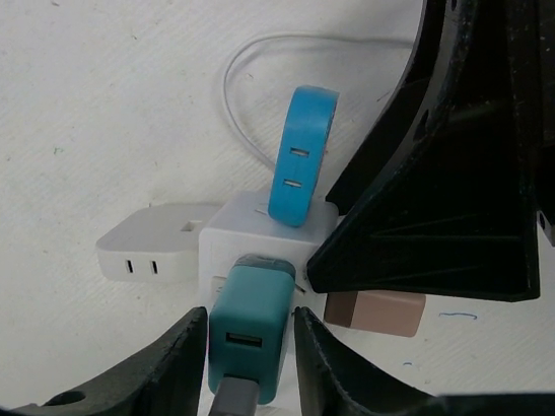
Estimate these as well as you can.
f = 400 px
Suppose a straight sweep across the picture passes the white plug at pixel <150, 248> and then the teal plug at pixel <250, 315>. Does it end on the right or left side?
[A] left
[B] right
Answer: [B]
If I drag the teal plug at pixel <250, 315> straight away from the white plug at pixel <150, 248>, which way does it move in the image, right or left?
[A] right
[B] left
Answer: [A]
